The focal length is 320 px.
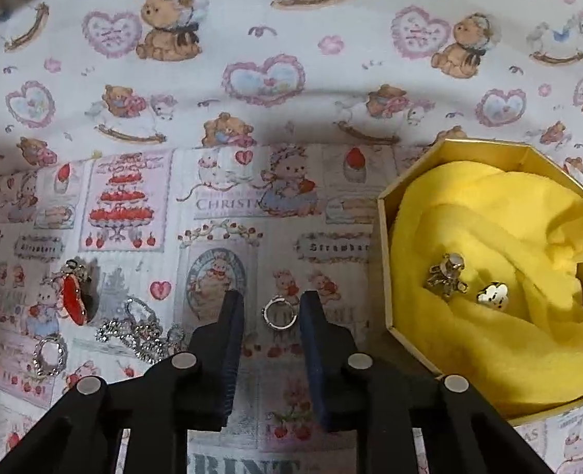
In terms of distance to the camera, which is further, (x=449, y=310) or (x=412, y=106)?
(x=412, y=106)

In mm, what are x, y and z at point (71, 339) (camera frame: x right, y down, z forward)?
(-107, 53, 123)

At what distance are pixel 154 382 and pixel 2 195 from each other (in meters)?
0.212

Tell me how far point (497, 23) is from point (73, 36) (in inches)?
7.53

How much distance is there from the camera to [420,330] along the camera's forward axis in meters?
0.093

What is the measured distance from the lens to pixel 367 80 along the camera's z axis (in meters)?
0.133

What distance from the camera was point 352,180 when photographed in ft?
0.535

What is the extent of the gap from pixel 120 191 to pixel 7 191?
0.367ft

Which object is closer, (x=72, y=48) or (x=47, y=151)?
(x=72, y=48)

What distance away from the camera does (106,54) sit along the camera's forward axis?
10.7cm

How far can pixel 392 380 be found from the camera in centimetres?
6.9

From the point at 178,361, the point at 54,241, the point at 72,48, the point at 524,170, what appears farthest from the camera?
the point at 54,241

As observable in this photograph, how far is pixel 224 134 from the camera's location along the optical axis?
0.159m

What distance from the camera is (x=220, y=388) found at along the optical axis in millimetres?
70

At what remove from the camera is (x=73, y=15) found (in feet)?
0.276

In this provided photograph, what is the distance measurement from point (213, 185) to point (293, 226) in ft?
0.154

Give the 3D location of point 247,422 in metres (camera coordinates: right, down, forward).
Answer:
(-0.016, 0.072, 0.108)
